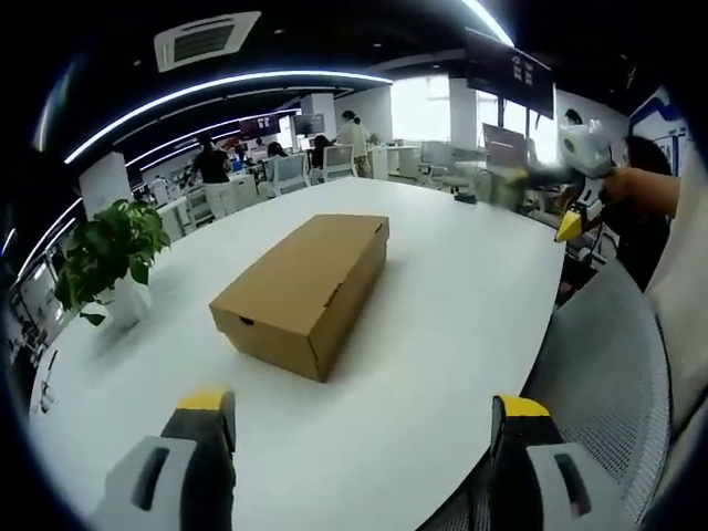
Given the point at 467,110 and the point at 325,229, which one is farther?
the point at 467,110

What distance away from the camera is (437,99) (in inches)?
133.10

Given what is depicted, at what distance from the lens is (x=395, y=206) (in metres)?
0.76

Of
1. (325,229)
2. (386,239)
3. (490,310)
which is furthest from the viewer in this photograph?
(386,239)

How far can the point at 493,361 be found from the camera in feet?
0.85

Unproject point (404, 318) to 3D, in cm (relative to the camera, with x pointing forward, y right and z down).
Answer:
(33.9, 5.8, 4.3)

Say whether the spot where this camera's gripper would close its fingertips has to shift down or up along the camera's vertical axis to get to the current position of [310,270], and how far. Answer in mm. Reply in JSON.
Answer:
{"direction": "up", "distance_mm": 74}

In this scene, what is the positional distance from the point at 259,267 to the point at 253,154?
330.8cm

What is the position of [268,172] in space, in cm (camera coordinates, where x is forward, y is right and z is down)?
(237.2, -116.2, -140.1)

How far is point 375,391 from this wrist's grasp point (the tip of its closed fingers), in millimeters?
140

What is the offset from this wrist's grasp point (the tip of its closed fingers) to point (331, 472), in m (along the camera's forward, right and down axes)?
(0.048, -0.030, 0.127)

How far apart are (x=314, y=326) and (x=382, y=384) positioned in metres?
0.11

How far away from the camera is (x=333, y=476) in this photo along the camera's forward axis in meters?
0.17

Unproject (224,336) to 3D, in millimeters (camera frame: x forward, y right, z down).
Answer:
(326, -231, 78)

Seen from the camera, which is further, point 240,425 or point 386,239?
point 386,239

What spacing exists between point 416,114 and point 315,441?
5.43m

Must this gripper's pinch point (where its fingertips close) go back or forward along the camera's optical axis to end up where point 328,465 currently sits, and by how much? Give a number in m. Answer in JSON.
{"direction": "forward", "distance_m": 0.055}

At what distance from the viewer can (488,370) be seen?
25.1cm

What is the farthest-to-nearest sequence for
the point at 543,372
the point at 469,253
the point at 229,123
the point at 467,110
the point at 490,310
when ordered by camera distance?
the point at 229,123, the point at 467,110, the point at 469,253, the point at 490,310, the point at 543,372

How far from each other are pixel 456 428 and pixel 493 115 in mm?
4878

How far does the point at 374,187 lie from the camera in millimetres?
1012

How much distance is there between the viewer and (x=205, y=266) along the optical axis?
1.757 feet

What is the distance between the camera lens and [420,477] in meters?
0.16

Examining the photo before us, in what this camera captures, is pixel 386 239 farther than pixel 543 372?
Yes

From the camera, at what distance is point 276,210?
850 mm

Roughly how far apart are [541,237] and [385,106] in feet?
17.73

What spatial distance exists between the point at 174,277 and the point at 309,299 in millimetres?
565
